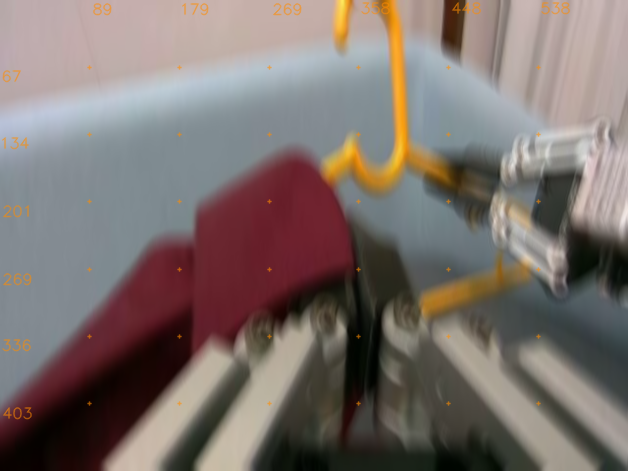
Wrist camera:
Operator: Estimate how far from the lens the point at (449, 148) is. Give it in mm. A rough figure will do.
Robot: 666mm
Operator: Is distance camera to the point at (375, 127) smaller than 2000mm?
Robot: Yes
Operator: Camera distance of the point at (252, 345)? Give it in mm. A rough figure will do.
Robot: 86mm
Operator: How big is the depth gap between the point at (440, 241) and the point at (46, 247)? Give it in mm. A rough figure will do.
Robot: 291mm
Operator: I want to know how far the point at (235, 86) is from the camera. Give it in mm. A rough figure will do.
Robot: 528mm
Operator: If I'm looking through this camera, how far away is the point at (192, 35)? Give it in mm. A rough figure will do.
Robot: 586mm
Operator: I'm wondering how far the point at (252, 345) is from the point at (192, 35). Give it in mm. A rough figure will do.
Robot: 616mm
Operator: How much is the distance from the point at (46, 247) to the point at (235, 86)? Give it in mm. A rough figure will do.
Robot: 325mm
